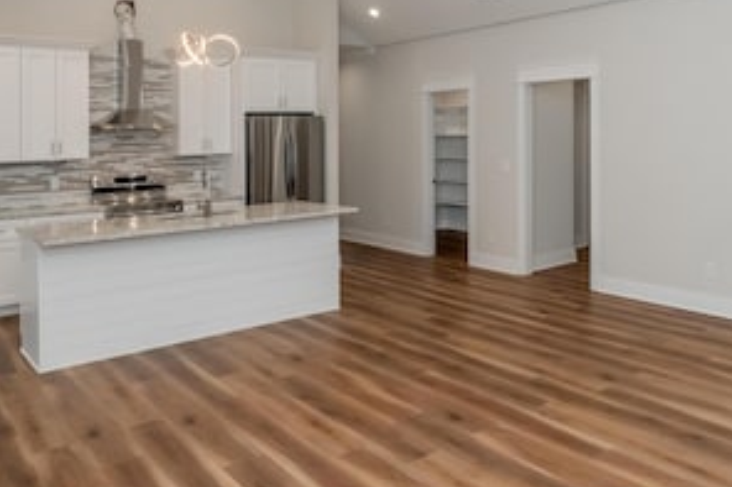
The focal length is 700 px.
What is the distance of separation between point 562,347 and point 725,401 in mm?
1373

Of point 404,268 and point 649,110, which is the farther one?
point 404,268

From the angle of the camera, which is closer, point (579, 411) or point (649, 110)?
point (579, 411)

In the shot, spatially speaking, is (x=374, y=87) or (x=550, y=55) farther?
(x=374, y=87)

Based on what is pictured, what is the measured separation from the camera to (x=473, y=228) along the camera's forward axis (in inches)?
328

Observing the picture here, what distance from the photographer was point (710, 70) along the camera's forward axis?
5390mm

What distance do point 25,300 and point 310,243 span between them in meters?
2.03

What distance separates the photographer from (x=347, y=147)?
10276 mm

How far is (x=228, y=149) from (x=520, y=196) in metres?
3.22

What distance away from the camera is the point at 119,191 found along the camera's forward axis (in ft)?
24.9

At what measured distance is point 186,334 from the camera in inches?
229

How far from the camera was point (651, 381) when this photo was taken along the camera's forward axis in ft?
14.2

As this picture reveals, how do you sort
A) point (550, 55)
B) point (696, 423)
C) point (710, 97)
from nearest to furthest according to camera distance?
point (696, 423)
point (710, 97)
point (550, 55)

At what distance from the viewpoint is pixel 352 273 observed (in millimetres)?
8172

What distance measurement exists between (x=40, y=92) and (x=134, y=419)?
3770mm

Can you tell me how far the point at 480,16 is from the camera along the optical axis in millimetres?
7384

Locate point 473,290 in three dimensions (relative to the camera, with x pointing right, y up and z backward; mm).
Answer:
(1113, -447, -7061)

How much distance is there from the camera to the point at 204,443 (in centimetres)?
401

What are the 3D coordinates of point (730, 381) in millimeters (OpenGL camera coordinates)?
(2303, -880, -4225)

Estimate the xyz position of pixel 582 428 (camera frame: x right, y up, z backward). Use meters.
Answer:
(1.17, -0.98, -3.77)

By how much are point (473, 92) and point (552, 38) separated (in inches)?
53.3

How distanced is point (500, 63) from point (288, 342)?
153 inches

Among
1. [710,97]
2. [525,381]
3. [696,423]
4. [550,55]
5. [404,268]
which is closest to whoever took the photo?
[696,423]
